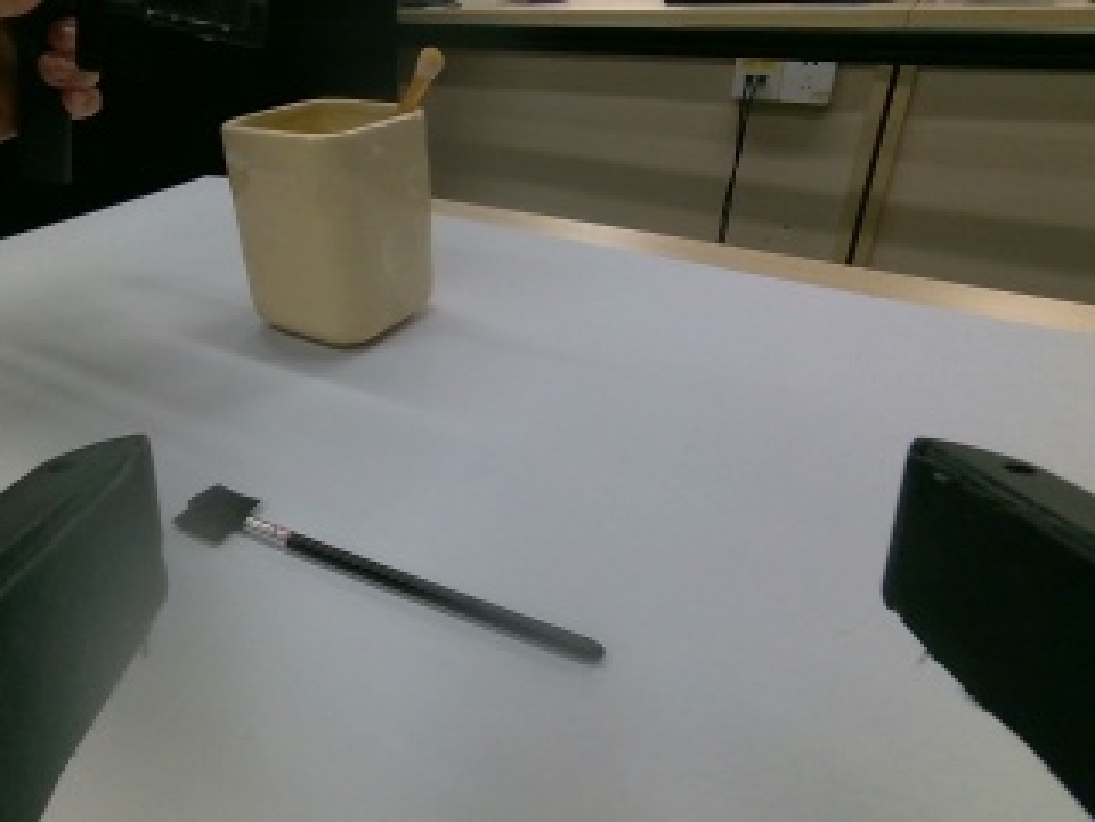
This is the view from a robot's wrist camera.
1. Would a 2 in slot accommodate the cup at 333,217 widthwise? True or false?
False
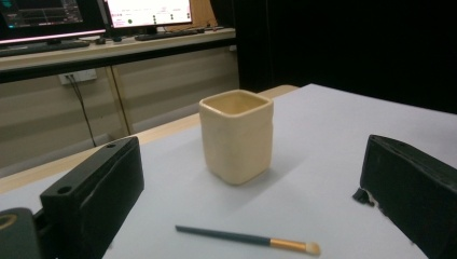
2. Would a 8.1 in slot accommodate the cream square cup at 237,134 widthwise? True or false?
True
